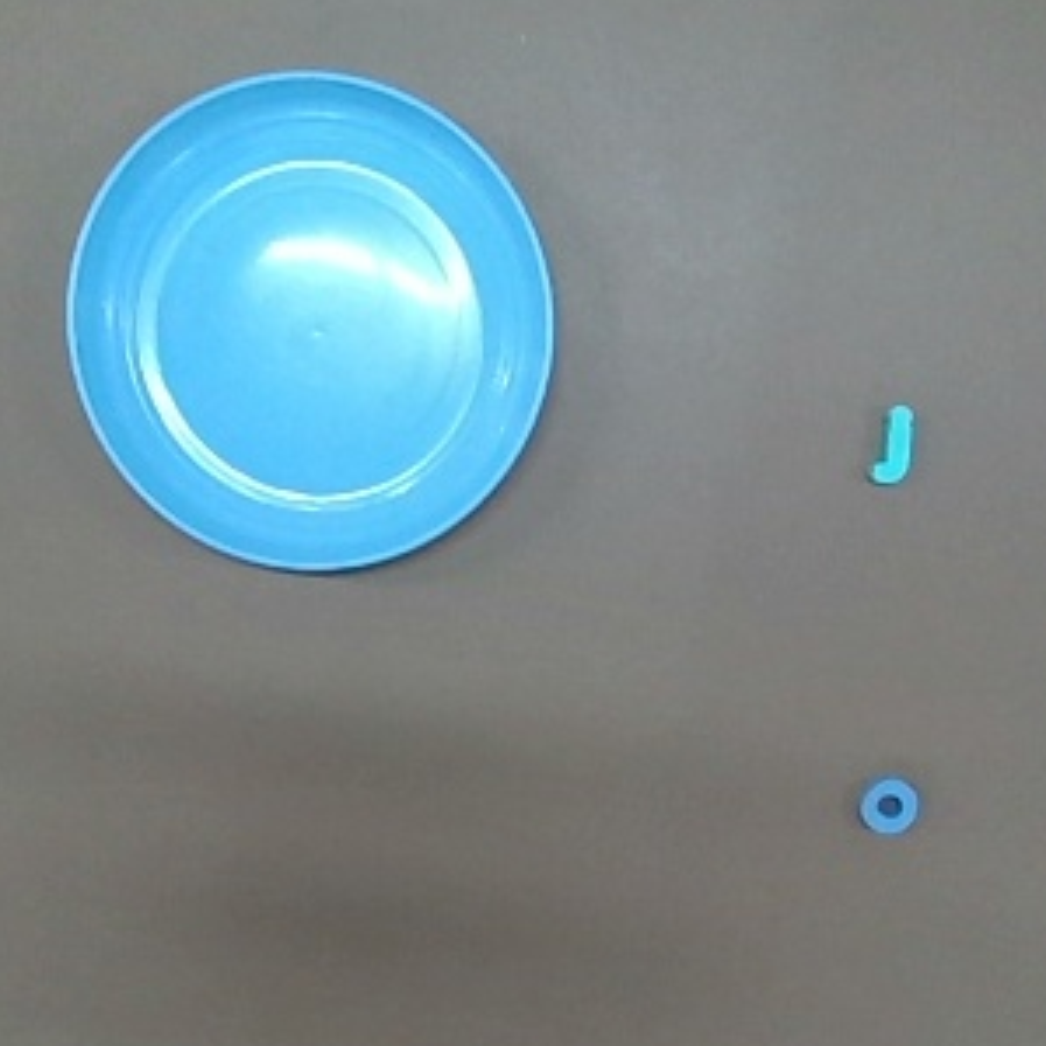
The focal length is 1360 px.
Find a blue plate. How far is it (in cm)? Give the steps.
Pixel: (309, 267)
Edges: (309, 75), (309, 568)
Span in pixels = 568 - 75 = 493 px
Physical span ~ 19.8 cm
Distance = focal length * physical span / span in pixels = 1360 * 19.8 / 493 = 54.6 cm
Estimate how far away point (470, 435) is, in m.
0.569
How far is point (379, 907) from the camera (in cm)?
61.6
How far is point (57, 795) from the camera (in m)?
0.608
